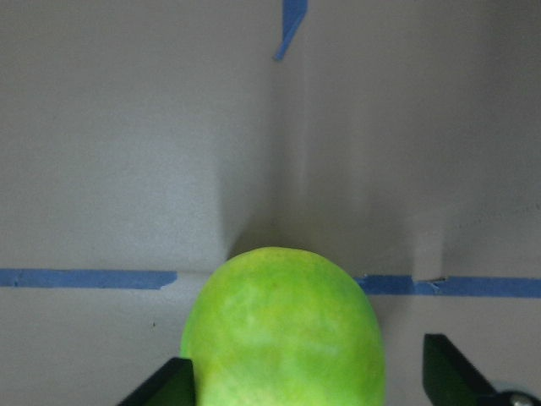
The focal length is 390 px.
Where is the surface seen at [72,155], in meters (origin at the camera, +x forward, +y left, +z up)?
(0.177, 0.090, 0.022)

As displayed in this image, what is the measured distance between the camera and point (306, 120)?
0.165 meters

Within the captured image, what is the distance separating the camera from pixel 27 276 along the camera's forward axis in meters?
0.194

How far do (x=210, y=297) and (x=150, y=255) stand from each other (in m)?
0.057

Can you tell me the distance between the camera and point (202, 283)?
187 mm

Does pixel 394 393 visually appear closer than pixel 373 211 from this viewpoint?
No

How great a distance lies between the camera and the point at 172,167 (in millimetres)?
175

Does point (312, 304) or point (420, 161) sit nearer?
point (312, 304)

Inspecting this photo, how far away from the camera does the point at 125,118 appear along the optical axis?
6.73 inches

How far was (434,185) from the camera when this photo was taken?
16.8cm

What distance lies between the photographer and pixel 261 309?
0.419 feet

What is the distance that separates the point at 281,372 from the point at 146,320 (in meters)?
0.100

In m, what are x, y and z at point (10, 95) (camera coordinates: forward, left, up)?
(0.173, 0.116, 0.048)

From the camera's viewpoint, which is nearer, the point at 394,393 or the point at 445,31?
the point at 445,31

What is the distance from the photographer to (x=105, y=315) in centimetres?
19.6

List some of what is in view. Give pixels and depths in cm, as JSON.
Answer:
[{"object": "apple", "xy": [283, 331], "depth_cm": 12.4}]

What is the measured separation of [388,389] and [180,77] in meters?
0.176

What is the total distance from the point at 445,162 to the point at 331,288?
7.6cm
